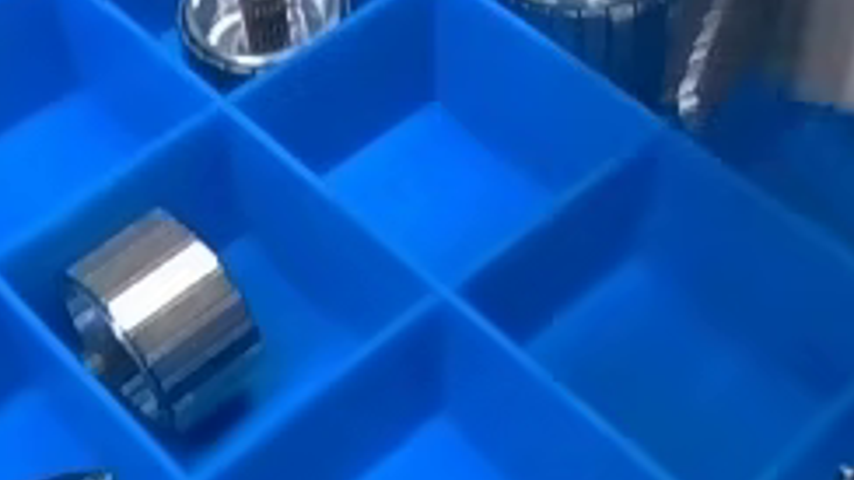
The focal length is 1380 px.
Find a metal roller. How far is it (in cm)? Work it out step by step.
Location: (162, 320)
Endpoints: (108, 244), (218, 410)
Size in pixels = √((218 − 108)² + (410 − 244)²) = 199 px
Physical size ≈ 3.3 cm
Depth = focal length × physical size ÷ size in pixels = 1380 × 3.3 ÷ 199 = 22.9 cm
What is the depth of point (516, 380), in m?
0.217
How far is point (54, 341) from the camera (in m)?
0.220
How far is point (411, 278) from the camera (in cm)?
22.5
